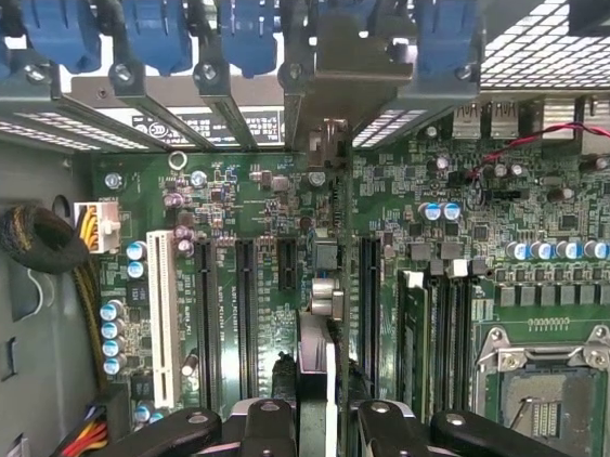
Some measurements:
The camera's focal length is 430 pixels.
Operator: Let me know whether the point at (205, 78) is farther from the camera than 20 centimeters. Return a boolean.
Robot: False
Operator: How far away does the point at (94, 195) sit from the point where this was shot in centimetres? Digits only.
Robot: 20.9
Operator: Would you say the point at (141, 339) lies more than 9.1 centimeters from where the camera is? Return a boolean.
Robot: True
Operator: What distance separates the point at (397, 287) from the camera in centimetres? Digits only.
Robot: 21.6
